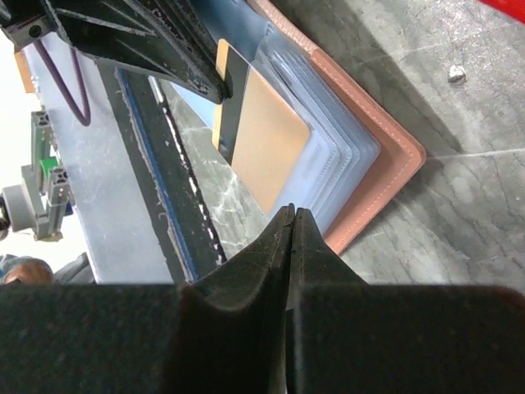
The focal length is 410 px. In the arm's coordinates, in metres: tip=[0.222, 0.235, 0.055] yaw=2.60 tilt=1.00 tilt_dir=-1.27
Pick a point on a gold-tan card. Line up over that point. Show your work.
Gold-tan card: at (265, 139)
Where the gripper would land: (341, 202)
Error right in the picture ~ -0.039 m
Error up in the picture ~ 0.021 m
Picture right, in the arm's axes = (cos(yaw), sin(yaw)) = (cos(2.60), sin(2.60)) = (-0.857, 0.516)
Picture up, in the arm's axes = (-sin(yaw), cos(yaw)) = (-0.516, -0.857)
Move = error right * picture right + error up * picture up = -0.039 * (-0.857, 0.516) + 0.021 * (-0.516, -0.857) = (0.023, -0.038) m
New position = tip + move = (0.222, 0.235) + (0.023, -0.038) = (0.245, 0.197) m
Length of the move = sqrt(0.023**2 + (-0.038)**2) = 0.044 m
Lined up to begin with (within 0.02 m)? 0.044 >= 0.02, so no
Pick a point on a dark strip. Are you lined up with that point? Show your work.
Dark strip: at (225, 122)
Where the gripper would land: (341, 202)
Error right in the picture ~ -0.072 m
Error up in the picture ~ 0.024 m
Picture right, in the arm's axes = (cos(yaw), sin(yaw)) = (cos(2.60), sin(2.60)) = (-0.857, 0.516)
Picture up, in the arm's axes = (-sin(yaw), cos(yaw)) = (-0.516, -0.857)
Move = error right * picture right + error up * picture up = -0.072 * (-0.857, 0.516) + 0.024 * (-0.516, -0.857) = (0.049, -0.058) m
New position = tip + move = (0.222, 0.235) + (0.049, -0.058) = (0.271, 0.177) m
Length of the move = sqrt(0.049**2 + (-0.058)**2) = 0.076 m
Lined up (within 0.02 m)? 0.076 >= 0.02, so no
